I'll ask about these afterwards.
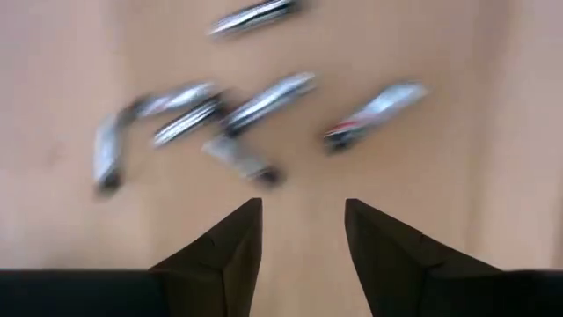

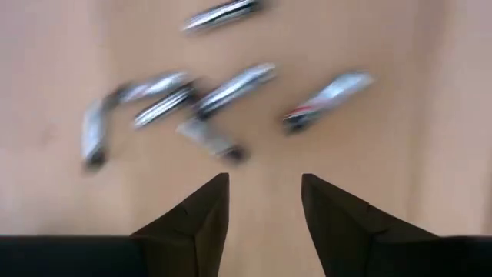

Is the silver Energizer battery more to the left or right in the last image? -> Right.
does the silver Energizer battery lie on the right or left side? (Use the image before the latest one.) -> Right.
